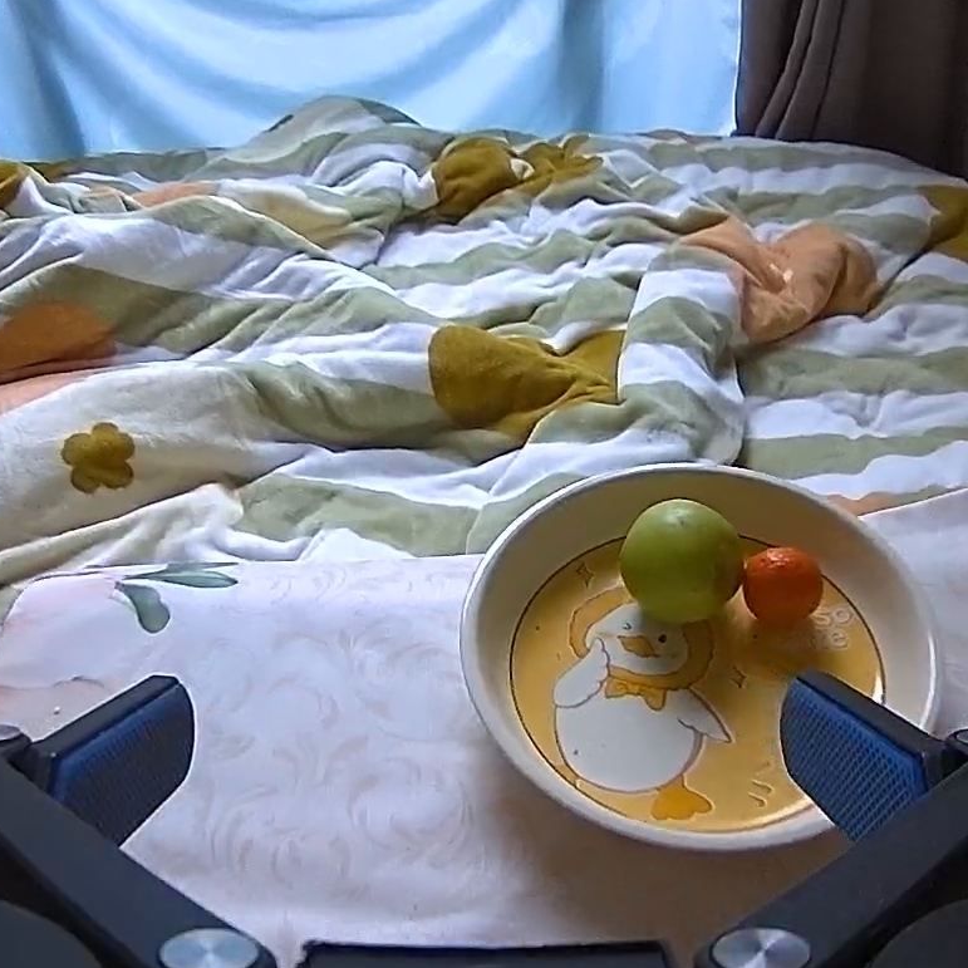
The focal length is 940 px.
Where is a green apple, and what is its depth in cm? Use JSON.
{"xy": [684, 555], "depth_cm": 37.6}
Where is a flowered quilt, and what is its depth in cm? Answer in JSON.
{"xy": [357, 334], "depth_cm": 84.6}
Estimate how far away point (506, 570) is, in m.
0.40
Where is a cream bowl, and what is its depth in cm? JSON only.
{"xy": [586, 515], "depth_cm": 42.8}
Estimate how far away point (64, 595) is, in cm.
43.0
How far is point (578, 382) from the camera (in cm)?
78.7
